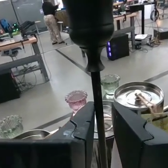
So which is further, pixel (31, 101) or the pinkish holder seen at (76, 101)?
pixel (31, 101)
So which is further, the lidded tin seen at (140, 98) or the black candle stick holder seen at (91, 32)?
the lidded tin
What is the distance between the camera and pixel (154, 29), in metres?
4.447 metres
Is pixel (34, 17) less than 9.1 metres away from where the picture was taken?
yes
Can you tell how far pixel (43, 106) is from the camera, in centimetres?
242.2 centimetres
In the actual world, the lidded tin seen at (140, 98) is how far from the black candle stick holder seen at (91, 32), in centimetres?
17.8 centimetres
